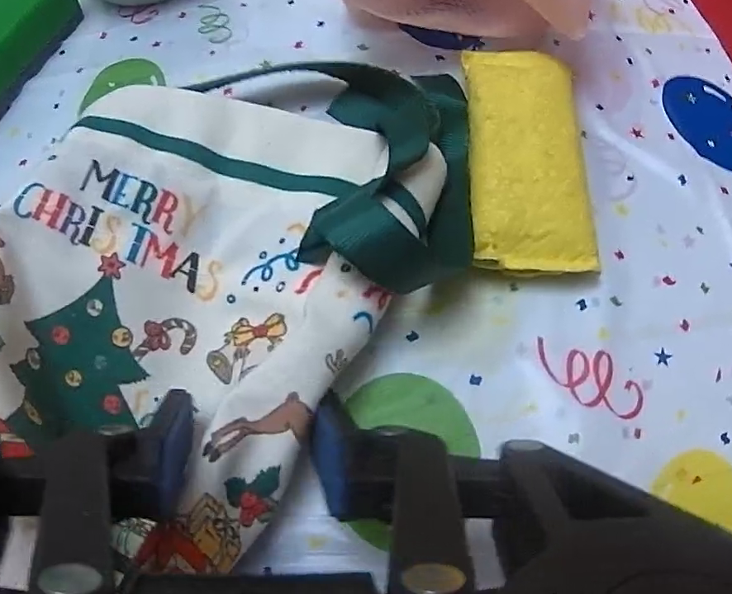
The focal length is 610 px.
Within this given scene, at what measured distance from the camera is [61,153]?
17.6cm

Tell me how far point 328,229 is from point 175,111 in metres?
0.08

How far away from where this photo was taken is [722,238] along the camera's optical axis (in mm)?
195

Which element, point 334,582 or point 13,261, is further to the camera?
point 13,261

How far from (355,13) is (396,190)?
11.6 cm

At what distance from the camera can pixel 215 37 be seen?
9.75 inches

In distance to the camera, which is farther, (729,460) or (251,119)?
(251,119)

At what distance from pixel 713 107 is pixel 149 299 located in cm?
23.1

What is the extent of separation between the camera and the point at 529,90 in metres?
0.20

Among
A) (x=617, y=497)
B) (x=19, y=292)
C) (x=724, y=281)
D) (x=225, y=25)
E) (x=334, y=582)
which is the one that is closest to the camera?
(x=334, y=582)

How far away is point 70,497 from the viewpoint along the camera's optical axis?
2.79 inches

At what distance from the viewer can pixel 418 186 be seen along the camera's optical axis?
182mm

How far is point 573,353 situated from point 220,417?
0.346 feet

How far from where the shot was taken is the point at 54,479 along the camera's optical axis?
0.245 ft

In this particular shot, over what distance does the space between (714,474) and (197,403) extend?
0.520 feet

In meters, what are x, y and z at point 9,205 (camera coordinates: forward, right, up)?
(0.163, -0.107, 0.027)

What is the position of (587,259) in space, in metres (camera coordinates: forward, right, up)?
(0.184, 0.069, 0.011)

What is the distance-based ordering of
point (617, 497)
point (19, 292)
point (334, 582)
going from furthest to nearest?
point (19, 292) → point (617, 497) → point (334, 582)

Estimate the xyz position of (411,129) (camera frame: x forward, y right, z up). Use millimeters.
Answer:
(192, 15, 53)

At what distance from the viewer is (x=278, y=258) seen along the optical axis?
0.600ft

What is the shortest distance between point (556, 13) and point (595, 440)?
0.468ft

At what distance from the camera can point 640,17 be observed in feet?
0.80
